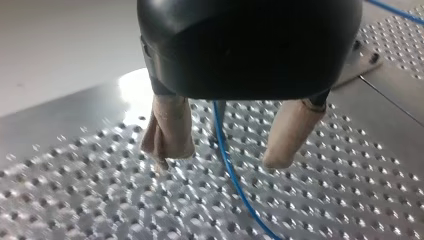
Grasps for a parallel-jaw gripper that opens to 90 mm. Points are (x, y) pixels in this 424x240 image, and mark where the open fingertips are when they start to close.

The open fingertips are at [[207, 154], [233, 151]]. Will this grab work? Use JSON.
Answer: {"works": false, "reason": "misses"}

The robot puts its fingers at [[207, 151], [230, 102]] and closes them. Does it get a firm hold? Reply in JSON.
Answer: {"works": true}

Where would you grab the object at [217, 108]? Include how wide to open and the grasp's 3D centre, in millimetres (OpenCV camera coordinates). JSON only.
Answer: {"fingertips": [[200, 126], [231, 122]], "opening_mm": 29, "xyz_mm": [0, -4, 281]}

